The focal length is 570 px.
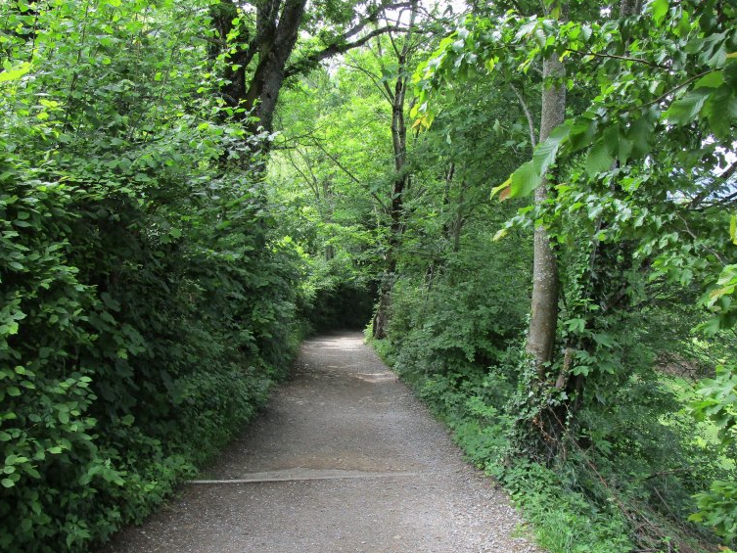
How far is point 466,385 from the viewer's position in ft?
31.5

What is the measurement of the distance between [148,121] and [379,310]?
1502cm

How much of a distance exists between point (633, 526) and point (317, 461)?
380 cm

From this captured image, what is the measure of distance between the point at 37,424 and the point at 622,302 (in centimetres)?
592

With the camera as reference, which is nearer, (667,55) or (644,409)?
(667,55)

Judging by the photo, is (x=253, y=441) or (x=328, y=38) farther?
(x=328, y=38)

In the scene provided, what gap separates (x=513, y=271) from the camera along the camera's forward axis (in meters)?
10.4

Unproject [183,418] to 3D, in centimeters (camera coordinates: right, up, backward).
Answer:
(-210, -161, -633)

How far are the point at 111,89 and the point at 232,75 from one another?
7.20 m

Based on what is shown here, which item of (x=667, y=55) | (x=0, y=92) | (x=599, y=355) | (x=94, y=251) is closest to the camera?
(x=667, y=55)

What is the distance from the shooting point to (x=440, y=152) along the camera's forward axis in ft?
35.0

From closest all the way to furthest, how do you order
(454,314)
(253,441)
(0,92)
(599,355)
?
(0,92), (599,355), (253,441), (454,314)

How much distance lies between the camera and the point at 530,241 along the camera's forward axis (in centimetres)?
1021

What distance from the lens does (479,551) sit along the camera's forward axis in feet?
15.8

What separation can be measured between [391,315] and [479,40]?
14216mm

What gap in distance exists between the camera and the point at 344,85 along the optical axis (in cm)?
2126

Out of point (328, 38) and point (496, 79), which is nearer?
point (496, 79)

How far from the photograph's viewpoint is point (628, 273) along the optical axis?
6.33 meters

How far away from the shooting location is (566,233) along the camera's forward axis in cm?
412

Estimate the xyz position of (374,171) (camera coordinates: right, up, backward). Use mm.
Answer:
(180, 3341, -18317)

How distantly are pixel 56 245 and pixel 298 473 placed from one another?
4194 millimetres

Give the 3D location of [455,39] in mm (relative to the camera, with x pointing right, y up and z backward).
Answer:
(439, 1196, -2929)

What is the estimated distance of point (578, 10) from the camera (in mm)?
6991
